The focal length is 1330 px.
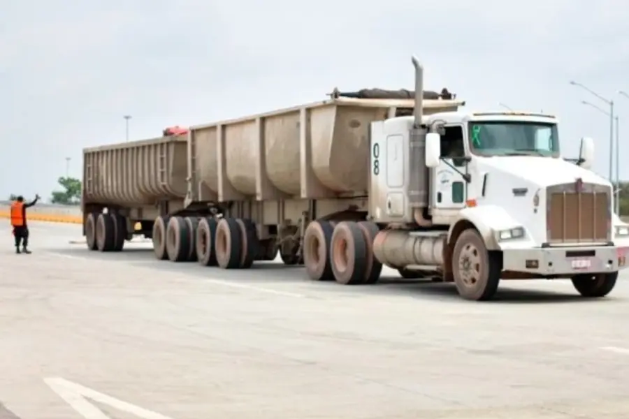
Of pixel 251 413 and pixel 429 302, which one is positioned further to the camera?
pixel 429 302

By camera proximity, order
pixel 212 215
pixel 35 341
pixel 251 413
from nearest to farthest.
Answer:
pixel 251 413 → pixel 35 341 → pixel 212 215

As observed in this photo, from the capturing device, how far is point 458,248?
19609 millimetres

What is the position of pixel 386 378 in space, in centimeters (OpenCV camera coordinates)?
(60, 139, 1094)

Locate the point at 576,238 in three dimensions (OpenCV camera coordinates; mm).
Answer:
(3725, 412, 18875)

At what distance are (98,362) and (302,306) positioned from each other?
6.36 meters

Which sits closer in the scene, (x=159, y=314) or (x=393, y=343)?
(x=393, y=343)

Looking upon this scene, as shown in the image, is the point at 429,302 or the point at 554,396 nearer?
the point at 554,396

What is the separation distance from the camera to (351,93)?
23.4 m

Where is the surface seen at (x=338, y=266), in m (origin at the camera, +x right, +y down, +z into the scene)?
(0.42, 0.98, 22.95)

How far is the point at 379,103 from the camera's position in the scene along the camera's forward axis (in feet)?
75.5

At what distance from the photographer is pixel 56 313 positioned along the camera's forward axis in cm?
1688

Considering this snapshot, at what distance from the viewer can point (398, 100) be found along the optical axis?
2320 centimetres

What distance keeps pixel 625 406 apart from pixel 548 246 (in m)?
9.15

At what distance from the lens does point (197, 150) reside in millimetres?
31016

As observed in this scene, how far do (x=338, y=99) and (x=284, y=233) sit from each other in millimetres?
5725

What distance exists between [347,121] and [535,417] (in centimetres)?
1417

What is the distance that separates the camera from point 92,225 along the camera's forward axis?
38.8 metres

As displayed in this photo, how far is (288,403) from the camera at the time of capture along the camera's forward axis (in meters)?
9.75

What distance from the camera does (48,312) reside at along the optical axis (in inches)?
668

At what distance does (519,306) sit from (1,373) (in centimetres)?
887

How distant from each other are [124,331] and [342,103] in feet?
29.8

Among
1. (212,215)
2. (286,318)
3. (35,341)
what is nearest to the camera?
(35,341)
